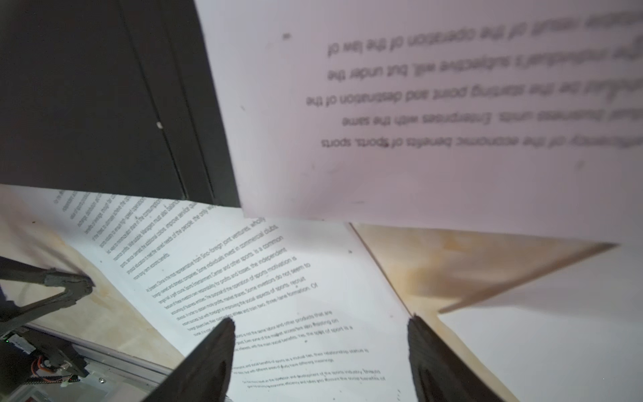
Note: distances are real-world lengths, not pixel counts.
I'd like to know the distance between the point at 154,225 and the point at 124,264. A rough figure will do.
63mm

What depth would a depth sensor at the camera report for the point at 154,225? A rough figure will do.
134mm

Give me the range from the camera to the point at 386,82. A rough figure will do.
70mm

What's the depth of the point at 505,170 in this frame? A rough figure will do.
72mm

Distance to the point at 124,264 exceeds distance to the point at 394,286 by how much? A rough figure will do.
59mm

Depth of the point at 474,67 from the viewer? A rough figure will do.
63mm

